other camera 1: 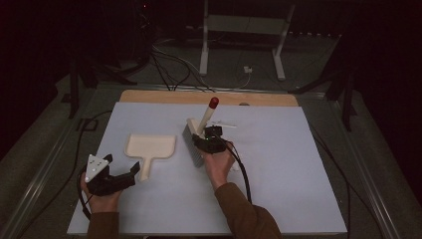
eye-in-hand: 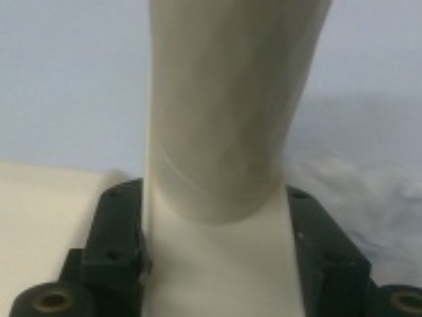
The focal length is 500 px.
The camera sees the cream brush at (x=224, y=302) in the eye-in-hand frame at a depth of 80 millimetres.
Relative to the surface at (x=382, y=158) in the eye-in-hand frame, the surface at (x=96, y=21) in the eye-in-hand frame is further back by 116 millimetres.
